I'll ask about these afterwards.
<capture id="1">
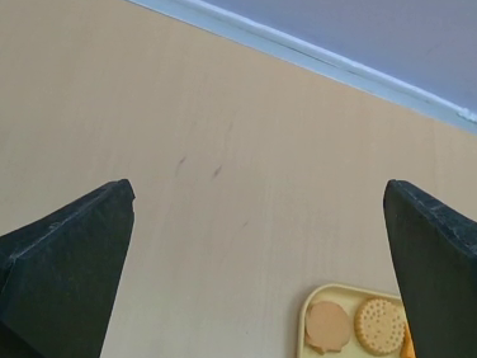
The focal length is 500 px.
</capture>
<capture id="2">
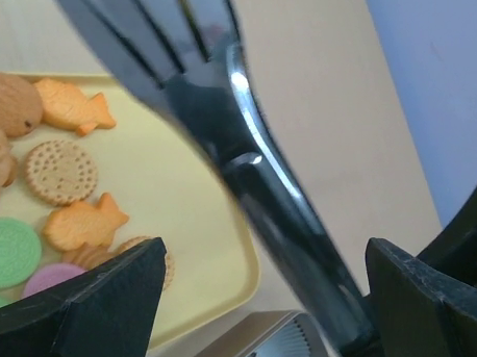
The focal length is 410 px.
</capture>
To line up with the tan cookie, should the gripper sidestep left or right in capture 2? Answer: Left
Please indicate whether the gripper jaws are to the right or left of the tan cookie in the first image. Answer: Left
